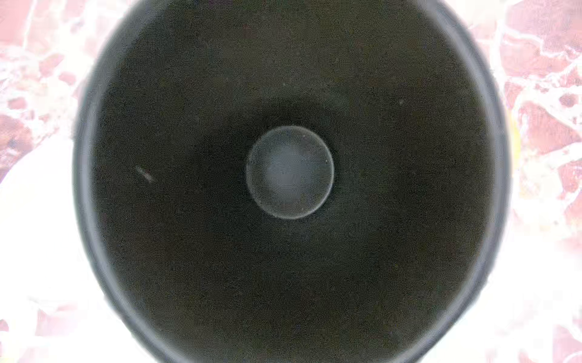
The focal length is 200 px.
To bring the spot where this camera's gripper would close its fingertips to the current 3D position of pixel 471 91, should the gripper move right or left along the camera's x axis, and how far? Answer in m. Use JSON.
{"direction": "right", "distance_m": 0.039}

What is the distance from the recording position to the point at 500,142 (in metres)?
0.041

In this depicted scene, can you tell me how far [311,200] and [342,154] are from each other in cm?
3.7

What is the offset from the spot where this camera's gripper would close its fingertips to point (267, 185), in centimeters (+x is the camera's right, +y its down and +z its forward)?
(-1.5, -4.8, 4.4)

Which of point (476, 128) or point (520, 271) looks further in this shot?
point (520, 271)

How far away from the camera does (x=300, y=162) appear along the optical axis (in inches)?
5.39

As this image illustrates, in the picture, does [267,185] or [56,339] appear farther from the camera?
[56,339]

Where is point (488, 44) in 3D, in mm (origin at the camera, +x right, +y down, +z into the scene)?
(243, -157, 250)

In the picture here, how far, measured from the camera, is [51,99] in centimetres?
21.6

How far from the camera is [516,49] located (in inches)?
9.96

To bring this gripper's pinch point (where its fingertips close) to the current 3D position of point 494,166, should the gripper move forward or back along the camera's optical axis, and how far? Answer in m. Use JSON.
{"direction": "back", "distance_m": 0.052}

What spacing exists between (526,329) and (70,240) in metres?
0.541

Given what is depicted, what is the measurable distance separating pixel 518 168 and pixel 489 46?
14.5 centimetres

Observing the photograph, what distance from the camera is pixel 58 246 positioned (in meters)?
0.212

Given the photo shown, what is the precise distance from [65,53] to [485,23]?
1.577ft

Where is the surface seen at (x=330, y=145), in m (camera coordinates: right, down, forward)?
(0.025, -0.020, 0.127)

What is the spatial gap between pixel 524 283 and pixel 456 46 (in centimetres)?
36.8

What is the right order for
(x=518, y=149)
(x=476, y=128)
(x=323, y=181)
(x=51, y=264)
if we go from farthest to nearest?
(x=518, y=149) → (x=51, y=264) → (x=323, y=181) → (x=476, y=128)

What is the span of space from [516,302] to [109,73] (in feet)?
1.373

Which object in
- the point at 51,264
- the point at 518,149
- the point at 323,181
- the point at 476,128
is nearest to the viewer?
the point at 476,128

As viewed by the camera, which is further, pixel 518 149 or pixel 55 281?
pixel 518 149

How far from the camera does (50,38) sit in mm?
215

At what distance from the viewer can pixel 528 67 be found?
254 mm

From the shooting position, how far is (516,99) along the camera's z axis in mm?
253

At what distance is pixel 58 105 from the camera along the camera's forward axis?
21.6 cm

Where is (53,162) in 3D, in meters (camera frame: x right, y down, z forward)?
(-0.250, -0.018, 0.215)

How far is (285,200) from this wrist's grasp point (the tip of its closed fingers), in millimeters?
59
